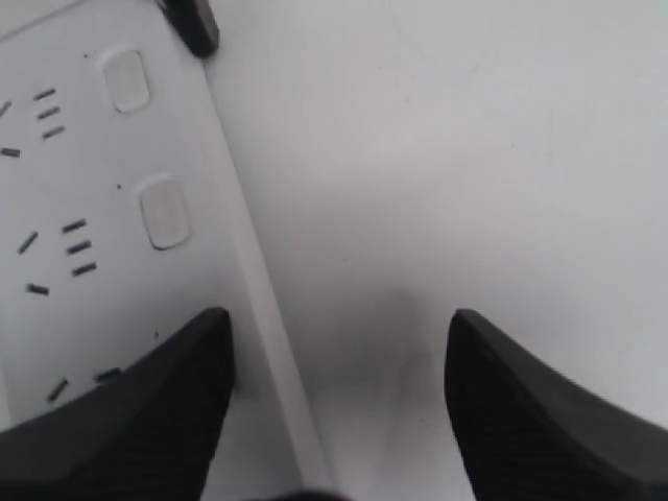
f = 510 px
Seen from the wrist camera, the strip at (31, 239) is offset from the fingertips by 0.084 meters to the left.
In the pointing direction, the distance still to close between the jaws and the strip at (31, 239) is 0.033 meters.
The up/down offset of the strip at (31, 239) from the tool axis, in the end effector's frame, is 0.021 meters up.
